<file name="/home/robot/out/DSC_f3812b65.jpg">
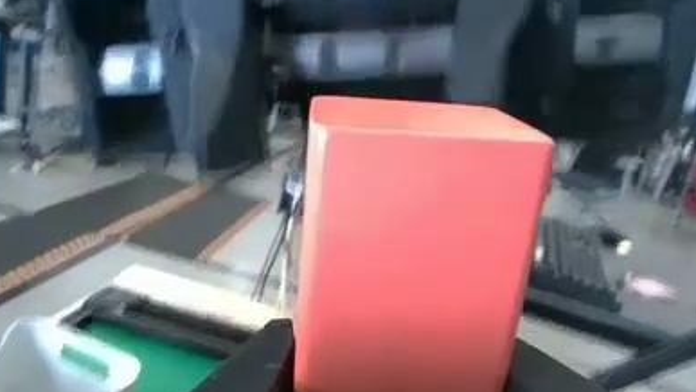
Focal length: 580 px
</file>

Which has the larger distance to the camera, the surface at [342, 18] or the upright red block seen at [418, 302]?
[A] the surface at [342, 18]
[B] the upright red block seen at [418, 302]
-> [A]
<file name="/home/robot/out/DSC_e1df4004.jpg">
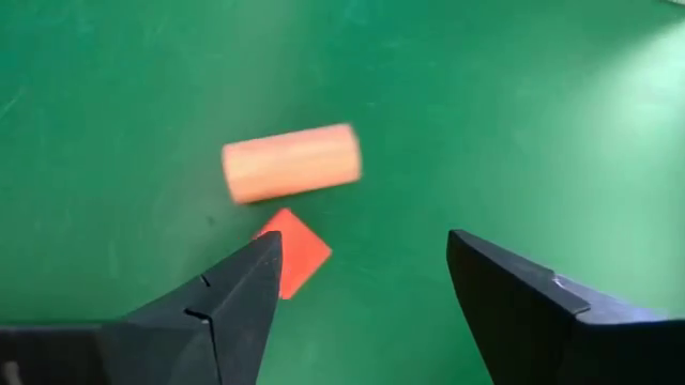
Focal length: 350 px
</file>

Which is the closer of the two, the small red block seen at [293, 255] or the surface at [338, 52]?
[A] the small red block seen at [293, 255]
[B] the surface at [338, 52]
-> [A]
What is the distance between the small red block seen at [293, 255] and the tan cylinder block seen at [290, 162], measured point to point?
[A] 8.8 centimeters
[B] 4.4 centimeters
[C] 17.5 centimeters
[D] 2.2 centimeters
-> [B]
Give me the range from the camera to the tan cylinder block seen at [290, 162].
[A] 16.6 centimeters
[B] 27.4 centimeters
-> [A]
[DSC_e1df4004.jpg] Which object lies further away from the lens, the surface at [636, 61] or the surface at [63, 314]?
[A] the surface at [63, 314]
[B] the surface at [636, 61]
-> [B]
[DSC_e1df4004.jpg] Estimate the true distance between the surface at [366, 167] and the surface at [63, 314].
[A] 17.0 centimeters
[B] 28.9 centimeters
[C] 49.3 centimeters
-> [A]
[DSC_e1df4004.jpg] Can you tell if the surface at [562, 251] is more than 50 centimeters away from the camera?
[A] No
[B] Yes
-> [A]
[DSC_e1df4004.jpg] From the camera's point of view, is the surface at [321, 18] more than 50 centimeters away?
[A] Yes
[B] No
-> [B]
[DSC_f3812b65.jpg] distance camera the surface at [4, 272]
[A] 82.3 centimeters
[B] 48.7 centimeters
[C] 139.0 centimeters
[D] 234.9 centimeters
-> [D]
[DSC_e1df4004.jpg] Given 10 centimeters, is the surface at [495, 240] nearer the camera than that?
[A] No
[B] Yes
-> [A]
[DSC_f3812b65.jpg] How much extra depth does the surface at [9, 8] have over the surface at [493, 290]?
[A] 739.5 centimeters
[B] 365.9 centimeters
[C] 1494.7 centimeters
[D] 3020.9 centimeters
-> [B]
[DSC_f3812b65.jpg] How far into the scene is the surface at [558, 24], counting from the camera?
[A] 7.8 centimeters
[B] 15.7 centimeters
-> [B]
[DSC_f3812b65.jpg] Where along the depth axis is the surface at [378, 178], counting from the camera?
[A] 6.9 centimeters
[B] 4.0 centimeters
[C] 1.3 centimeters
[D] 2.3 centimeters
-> [A]
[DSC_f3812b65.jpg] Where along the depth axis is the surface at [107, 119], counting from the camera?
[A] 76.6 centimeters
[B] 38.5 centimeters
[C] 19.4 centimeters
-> [C]
